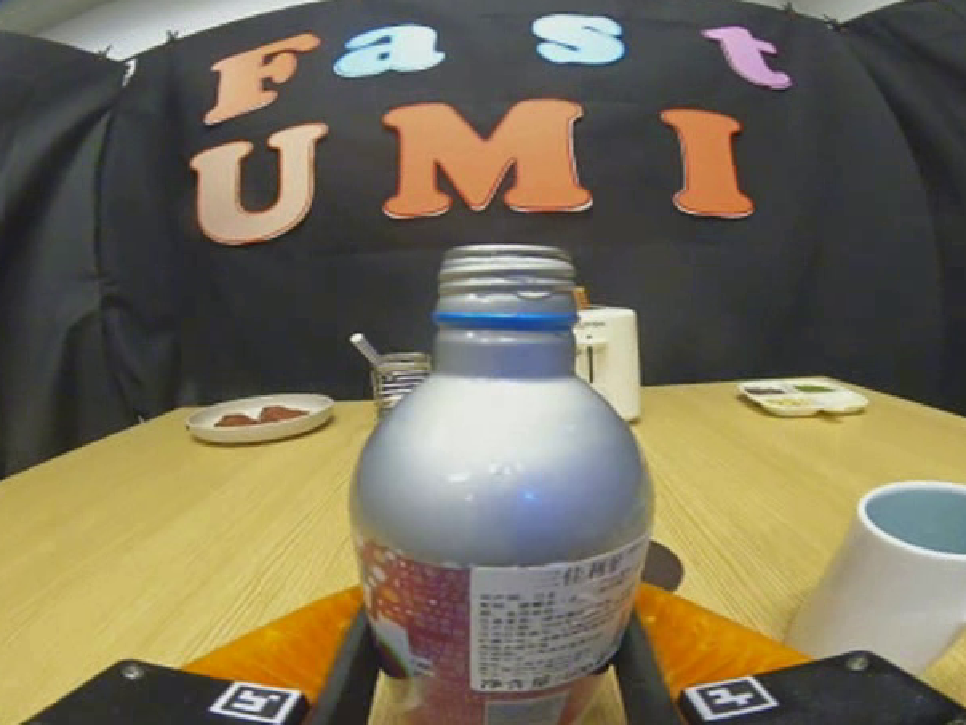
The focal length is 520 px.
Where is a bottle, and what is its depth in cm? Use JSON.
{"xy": [499, 509], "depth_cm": 8.7}
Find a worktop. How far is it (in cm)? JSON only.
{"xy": [80, 557], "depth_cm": 28.0}
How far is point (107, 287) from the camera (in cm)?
81.7
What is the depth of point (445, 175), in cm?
76.8
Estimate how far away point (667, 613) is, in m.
0.12
